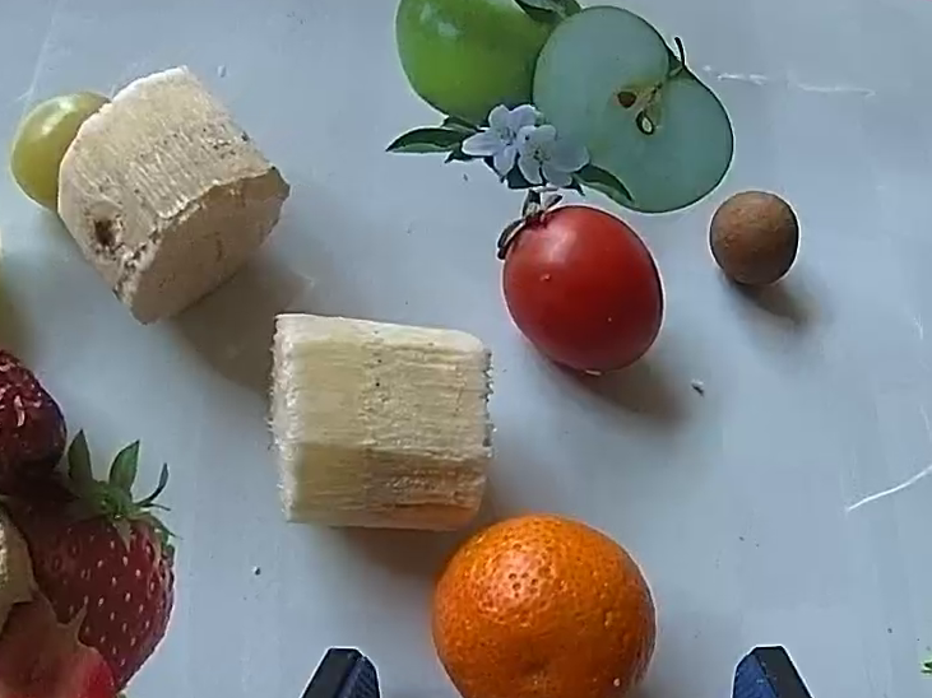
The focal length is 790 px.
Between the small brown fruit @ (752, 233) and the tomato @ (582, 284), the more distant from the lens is the small brown fruit.
